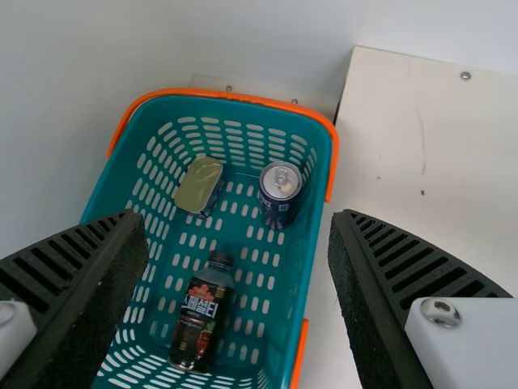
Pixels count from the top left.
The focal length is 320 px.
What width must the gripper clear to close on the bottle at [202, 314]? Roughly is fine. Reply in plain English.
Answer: The estimated width of the bottle at [202, 314] is 6 centimeters.
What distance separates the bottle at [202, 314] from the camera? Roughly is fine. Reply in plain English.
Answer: The bottle at [202, 314] appears at a camera distance of 43 centimeters.
